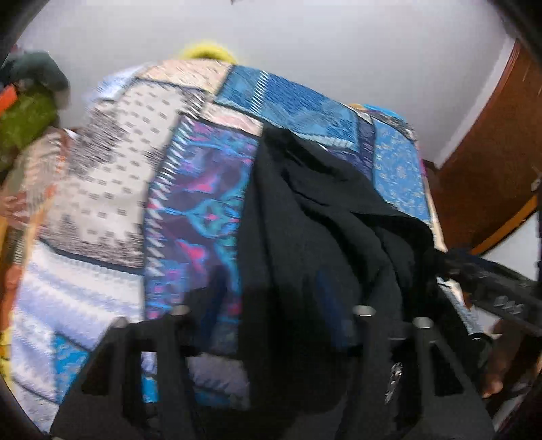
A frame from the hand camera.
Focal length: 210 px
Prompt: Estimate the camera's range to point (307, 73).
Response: approximately 86.7 cm

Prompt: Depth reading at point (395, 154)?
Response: approximately 34.7 cm

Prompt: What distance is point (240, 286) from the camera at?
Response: approximately 15.7 cm

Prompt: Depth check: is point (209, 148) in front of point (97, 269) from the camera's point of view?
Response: no

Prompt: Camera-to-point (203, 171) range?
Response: approximately 20.8 cm

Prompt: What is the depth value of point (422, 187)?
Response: approximately 37.4 cm

